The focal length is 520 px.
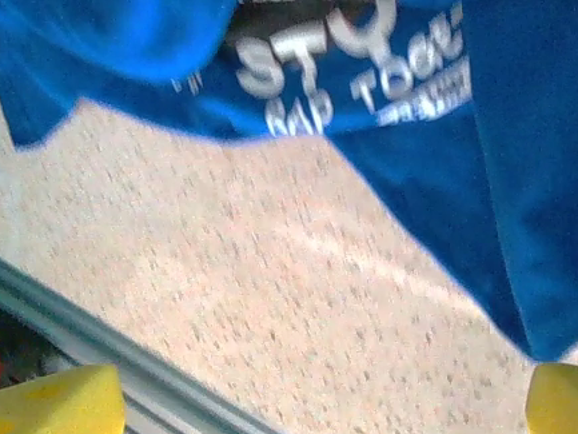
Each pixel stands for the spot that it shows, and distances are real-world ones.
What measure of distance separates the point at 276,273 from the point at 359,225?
0.207ft

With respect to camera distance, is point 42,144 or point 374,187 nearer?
point 374,187

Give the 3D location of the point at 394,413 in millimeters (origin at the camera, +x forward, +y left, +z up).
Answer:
(286, -58, -107)

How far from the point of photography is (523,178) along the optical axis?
0.162 meters

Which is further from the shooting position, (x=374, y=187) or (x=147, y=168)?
(x=147, y=168)

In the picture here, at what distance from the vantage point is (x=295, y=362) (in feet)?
1.031

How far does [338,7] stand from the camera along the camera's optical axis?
218 millimetres

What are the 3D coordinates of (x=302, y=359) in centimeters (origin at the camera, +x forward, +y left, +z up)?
(31.1, -0.8, -8.4)

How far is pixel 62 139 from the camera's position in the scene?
1.227ft

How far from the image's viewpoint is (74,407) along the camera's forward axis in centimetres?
8.1

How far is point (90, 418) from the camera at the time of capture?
0.282ft

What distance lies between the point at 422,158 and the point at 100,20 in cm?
17.1

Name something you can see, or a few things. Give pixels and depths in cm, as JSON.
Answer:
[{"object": "rail", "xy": [154, 403], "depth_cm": 39.7}]

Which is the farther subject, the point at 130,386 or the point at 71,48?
the point at 130,386

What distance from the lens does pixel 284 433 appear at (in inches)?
13.16

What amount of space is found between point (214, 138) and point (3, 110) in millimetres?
206

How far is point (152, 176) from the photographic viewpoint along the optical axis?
1.104 ft

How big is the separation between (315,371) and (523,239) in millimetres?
175
